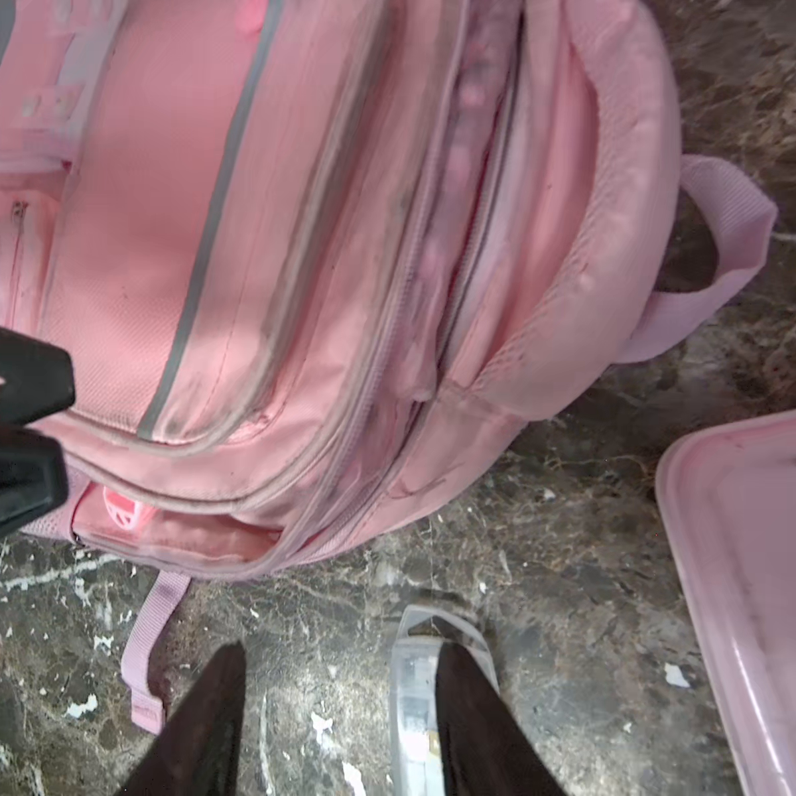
> The backpack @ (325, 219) closer than 0.3 m to the fingertips?
Yep.
> Report the depth value at the pink strap @ (741, 213). Report lengths in m. Number only.
0.146
> Does the end effector need a leftward or rightward shift to align with the pink strap @ (741, 213)?
right
